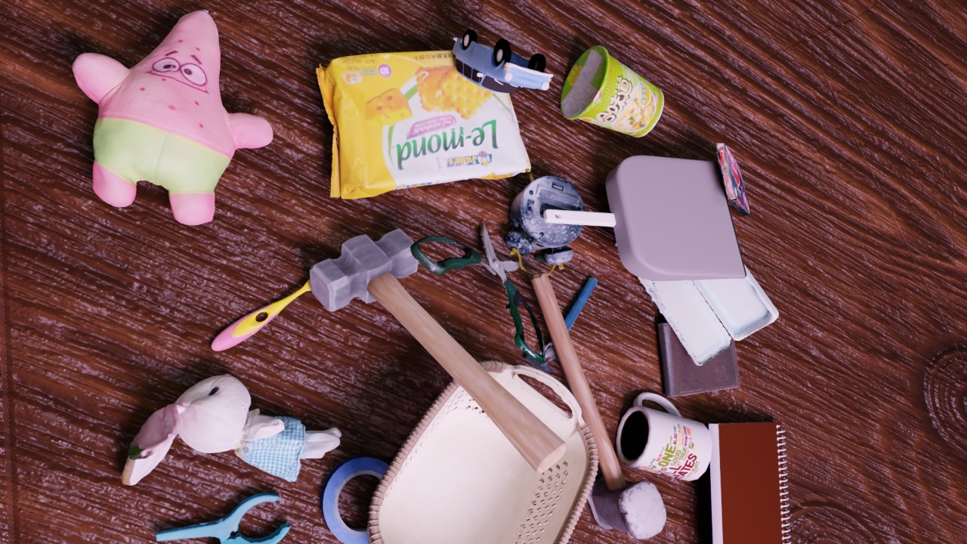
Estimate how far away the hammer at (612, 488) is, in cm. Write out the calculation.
Edges: (531, 280), (659, 532)
Real size parallel to the image plane ≈ 33.6 cm
Size in pixels = √((659 − 531)² + (532 − 280)²) = 283 px
Focal length ≈ 690 px
Depth = focal length × real size ÷ size in pixels = 690 × 33.6 ÷ 283 = 81.9 cm
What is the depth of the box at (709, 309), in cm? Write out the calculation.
Edges: (640, 277), (696, 364)
Real size parallel to the image plane ≈ 13.5 cm
Size in pixels = √((696 − 640)² + (364 − 277)²) = 103 px
Depth = focal length × real size ÷ size in pixels = 690 × 13.5 ÷ 103 = 90.4 cm
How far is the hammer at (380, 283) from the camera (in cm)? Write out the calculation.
Edges: (356, 236), (537, 472)
Real size parallel to the image plane ≈ 30.1 cm
Size in pixels = √((537 − 356)² + (472 − 236)²) = 297 px
Depth = focal length × real size ÷ size in pixels = 690 × 30.1 ÷ 297 = 69.9 cm
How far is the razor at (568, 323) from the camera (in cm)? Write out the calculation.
Edges: (589, 276), (539, 369)
Real size parallel to the image plane ≈ 13.3 cm
Size in pixels = √((589 − 539)² + (369 − 276)²) = 106 px
Depth = focal length × real size ÷ size in pixels = 690 × 13.3 ÷ 106 = 86.6 cm
